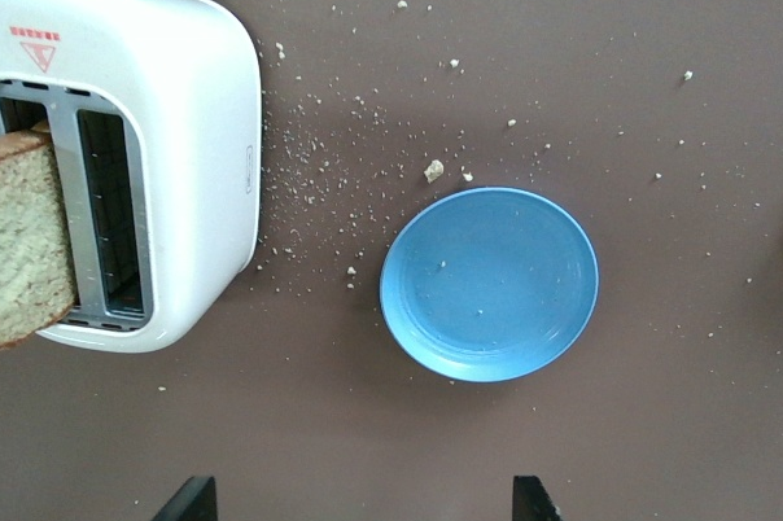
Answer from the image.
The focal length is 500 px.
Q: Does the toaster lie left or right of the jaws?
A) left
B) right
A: A) left
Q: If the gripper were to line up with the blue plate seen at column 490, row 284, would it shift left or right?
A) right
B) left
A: A) right
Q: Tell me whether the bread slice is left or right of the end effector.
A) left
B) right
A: A) left
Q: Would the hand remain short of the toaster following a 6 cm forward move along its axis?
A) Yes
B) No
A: A) Yes
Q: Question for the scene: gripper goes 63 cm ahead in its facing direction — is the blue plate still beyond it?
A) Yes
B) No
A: B) No
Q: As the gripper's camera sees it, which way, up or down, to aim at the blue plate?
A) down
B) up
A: B) up
